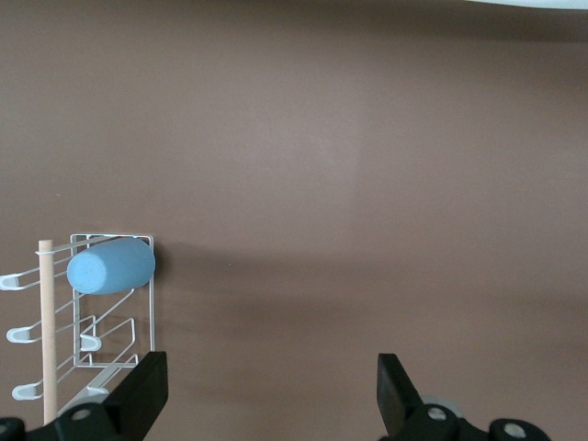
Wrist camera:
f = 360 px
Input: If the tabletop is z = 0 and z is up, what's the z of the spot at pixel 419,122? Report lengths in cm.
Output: 0.0
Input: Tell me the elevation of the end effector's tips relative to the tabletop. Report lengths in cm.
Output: 43.2
